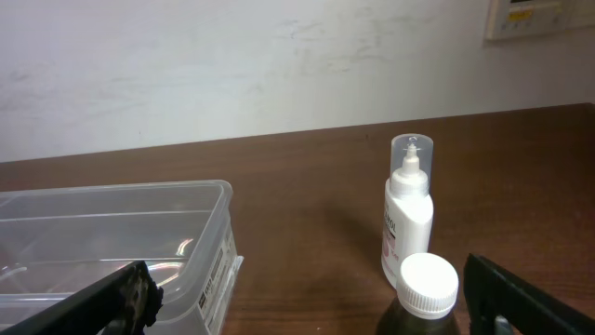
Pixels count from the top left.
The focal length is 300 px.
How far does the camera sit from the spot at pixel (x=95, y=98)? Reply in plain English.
The distance from the camera to the spot at pixel (x=95, y=98) is 608 millimeters.

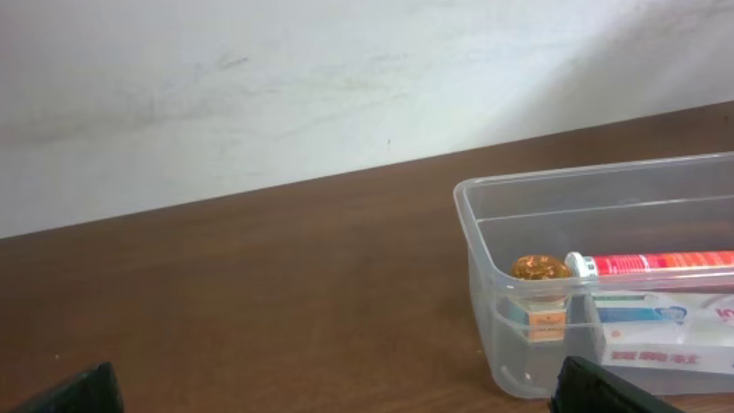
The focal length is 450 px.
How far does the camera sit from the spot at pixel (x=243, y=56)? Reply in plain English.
The distance from the camera to the spot at pixel (x=243, y=56) is 550 millimeters.

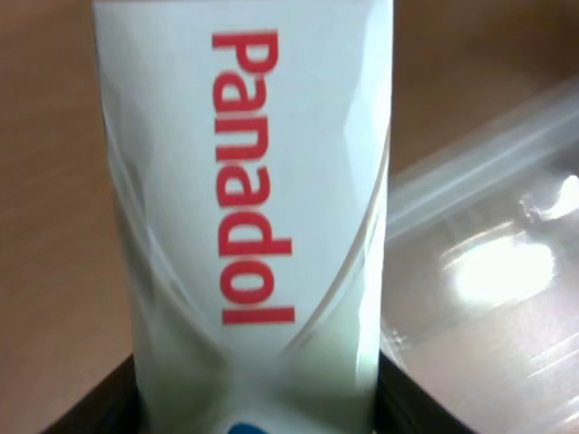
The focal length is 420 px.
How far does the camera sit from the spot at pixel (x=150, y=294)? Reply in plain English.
The distance from the camera to the spot at pixel (x=150, y=294) is 69 millimeters.

